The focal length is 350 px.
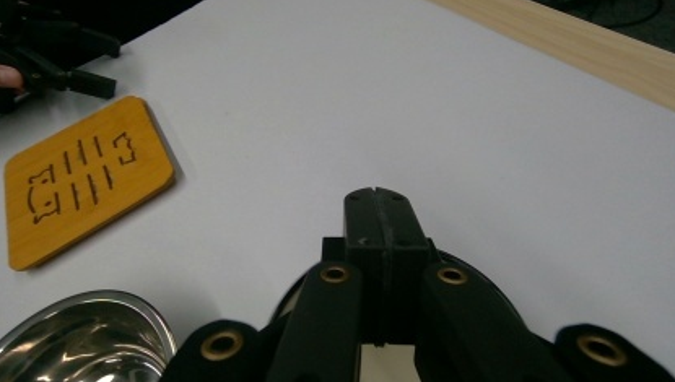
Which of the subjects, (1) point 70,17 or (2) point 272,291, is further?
(1) point 70,17

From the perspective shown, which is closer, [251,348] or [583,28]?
[251,348]

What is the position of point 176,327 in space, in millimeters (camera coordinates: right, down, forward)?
(-107, 91, 235)

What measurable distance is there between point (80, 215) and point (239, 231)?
141mm

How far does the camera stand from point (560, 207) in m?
0.231

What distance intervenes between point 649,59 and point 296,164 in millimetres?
331

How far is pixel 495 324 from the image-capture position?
0.057 meters

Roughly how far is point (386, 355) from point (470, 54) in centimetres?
27.4

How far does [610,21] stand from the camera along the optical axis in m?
1.350

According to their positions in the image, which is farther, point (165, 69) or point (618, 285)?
point (165, 69)

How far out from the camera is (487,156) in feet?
0.862

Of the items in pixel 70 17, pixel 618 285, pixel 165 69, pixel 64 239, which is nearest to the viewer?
pixel 618 285

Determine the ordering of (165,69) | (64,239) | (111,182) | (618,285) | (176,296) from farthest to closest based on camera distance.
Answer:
1. (165,69)
2. (111,182)
3. (64,239)
4. (176,296)
5. (618,285)

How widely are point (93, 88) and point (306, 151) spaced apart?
0.839ft

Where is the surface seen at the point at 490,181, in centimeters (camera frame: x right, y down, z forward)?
(10.9, -0.7, 25.1)

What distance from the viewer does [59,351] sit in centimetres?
20.7

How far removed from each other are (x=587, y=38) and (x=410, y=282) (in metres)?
0.393

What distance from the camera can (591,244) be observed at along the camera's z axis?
8.45 inches

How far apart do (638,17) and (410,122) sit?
161.8 cm

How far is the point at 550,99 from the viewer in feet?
0.925

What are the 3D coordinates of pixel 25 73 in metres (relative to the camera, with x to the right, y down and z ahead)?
(-0.301, -0.113, 0.339)

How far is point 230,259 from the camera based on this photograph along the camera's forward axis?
0.255 metres

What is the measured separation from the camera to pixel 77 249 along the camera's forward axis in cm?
28.6
